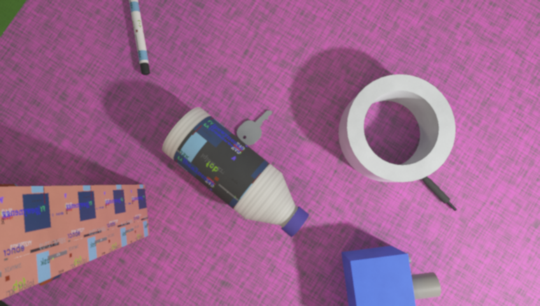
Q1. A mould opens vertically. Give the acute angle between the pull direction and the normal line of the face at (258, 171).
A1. ~32 deg

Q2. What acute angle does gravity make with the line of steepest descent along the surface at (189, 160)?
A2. ~53 deg

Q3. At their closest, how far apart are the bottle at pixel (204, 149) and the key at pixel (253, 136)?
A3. ~1.1 cm

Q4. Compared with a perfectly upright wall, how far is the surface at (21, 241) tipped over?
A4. ~0 deg

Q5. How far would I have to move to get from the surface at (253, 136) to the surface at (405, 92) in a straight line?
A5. ~16.8 cm

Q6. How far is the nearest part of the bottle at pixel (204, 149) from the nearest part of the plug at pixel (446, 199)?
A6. ~13.6 cm

